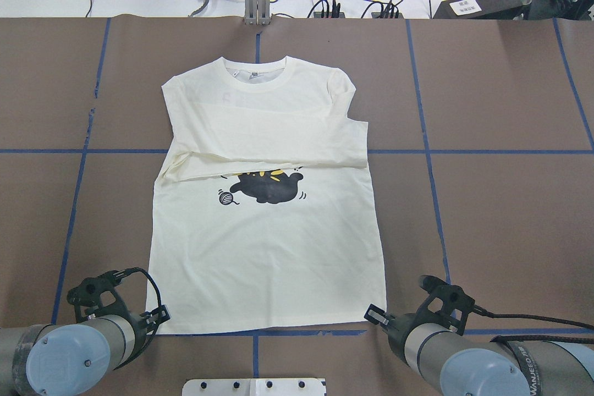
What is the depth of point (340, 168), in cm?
88.4
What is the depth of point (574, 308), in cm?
78.7
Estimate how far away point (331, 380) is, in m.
0.730
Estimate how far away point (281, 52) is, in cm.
101.0
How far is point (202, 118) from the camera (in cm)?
92.3
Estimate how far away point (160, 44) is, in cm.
101.7
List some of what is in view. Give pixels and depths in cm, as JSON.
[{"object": "aluminium frame post", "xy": [257, 12], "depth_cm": 98.9}, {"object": "black power adapter box", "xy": [474, 9], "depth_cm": 111.7}]
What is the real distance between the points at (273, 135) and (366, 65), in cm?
31.9
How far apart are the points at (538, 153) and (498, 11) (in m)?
0.487
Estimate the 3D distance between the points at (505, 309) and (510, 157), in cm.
35.3
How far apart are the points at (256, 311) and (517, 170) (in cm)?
68.0
